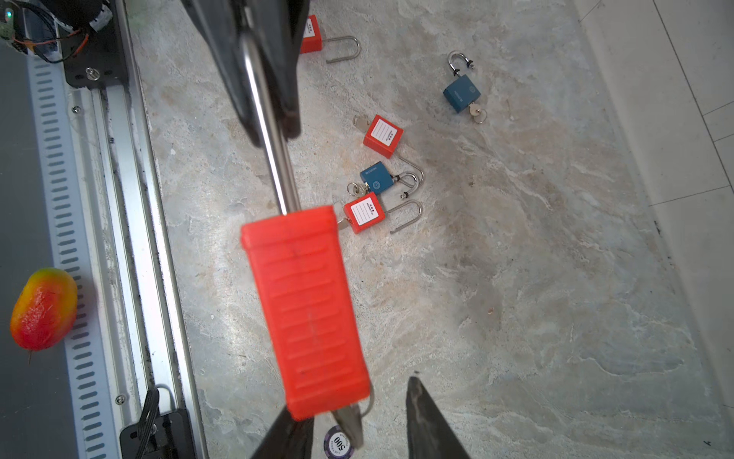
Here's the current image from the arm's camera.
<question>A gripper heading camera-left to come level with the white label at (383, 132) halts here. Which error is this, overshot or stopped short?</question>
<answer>overshot</answer>
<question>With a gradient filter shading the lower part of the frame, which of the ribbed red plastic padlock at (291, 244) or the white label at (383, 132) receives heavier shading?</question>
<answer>the ribbed red plastic padlock</answer>
